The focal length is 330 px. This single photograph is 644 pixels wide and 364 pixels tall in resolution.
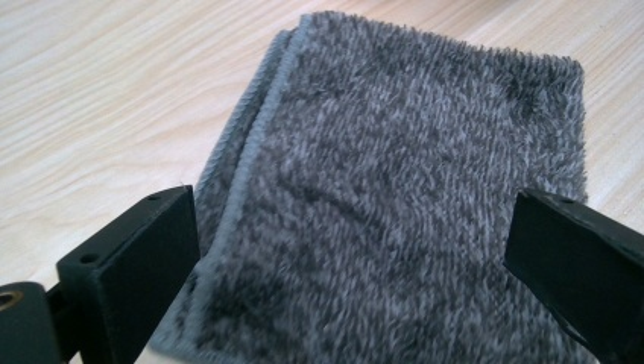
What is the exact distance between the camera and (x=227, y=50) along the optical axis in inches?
7.12

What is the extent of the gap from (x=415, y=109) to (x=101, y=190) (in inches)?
5.79

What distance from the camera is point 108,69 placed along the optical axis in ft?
0.584

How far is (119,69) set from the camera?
0.582 feet

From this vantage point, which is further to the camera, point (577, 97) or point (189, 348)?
point (577, 97)

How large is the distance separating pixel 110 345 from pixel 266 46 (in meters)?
0.161

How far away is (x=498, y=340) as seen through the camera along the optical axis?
0.115 meters

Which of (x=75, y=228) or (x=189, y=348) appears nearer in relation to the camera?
(x=189, y=348)

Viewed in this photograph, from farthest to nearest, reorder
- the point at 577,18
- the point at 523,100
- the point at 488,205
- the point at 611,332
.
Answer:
the point at 577,18 → the point at 523,100 → the point at 488,205 → the point at 611,332

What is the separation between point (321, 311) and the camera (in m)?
0.119

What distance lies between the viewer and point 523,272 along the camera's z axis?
0.084 m

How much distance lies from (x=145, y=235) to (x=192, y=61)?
139 millimetres

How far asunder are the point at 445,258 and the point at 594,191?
73 millimetres

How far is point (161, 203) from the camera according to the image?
0.077m

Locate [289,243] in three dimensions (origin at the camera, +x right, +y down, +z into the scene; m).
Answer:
(-0.013, 0.024, 0.129)

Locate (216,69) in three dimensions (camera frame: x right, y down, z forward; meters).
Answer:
(-0.056, -0.060, 0.175)

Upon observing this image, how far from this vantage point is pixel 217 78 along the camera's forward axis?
17.2 centimetres

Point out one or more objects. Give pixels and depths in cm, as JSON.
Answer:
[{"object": "grey cloth", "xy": [410, 188], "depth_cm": 13.9}]
